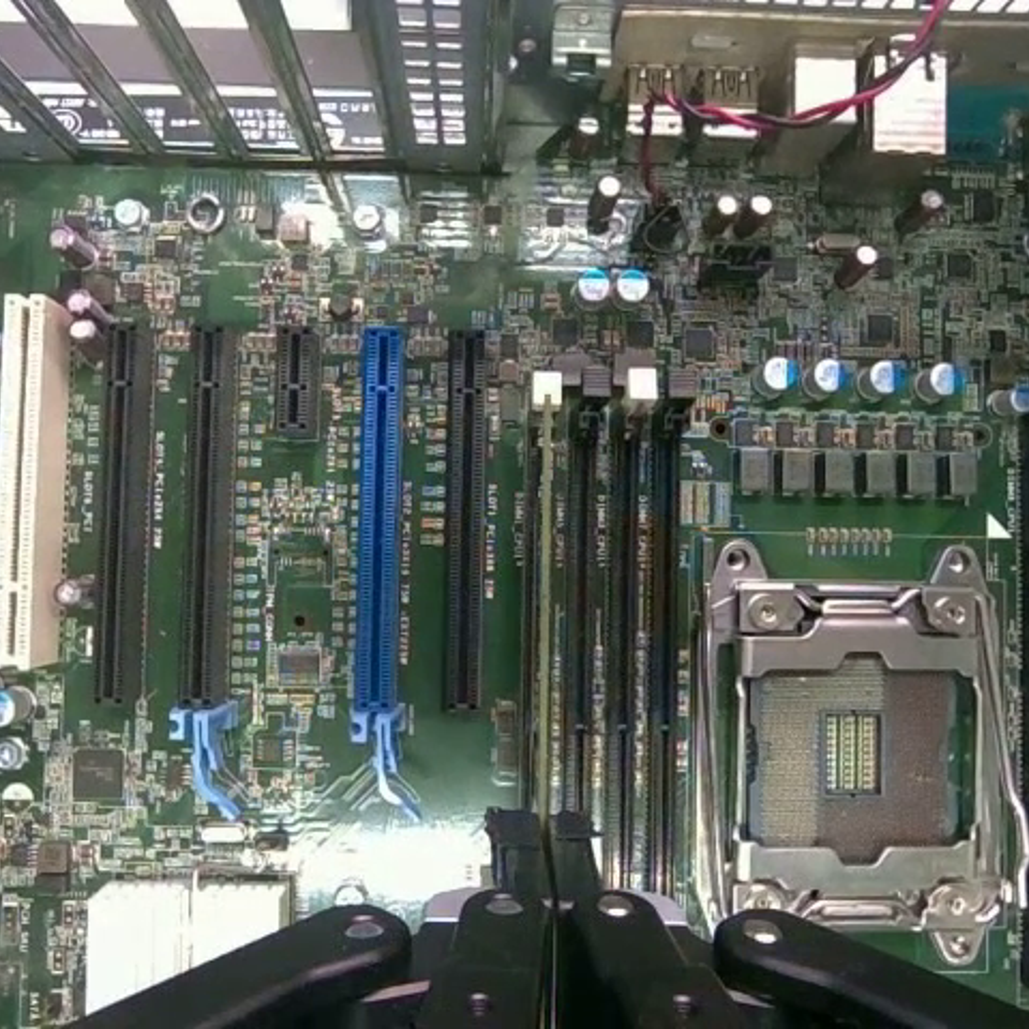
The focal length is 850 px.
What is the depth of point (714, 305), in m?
0.212
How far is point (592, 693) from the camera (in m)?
0.205
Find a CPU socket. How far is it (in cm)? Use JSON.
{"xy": [849, 751], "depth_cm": 20.5}
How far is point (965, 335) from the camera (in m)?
0.214
